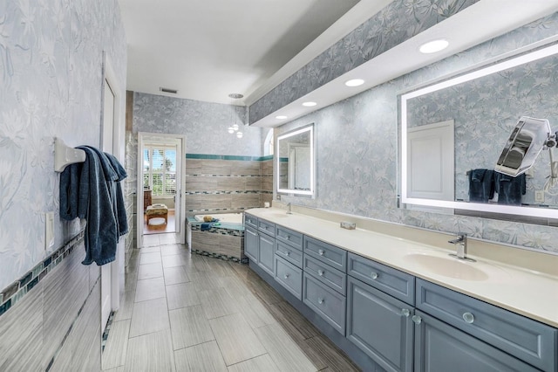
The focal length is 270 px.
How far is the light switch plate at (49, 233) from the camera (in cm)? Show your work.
Edge pixels: (49, 211), (49, 250)
True size ≈ 14.3 cm
Apparent size = 250 − 211 = 39 px
Distance = focal length × true size ÷ apparent size = 270 × 14.3 ÷ 39 = 99.0 cm
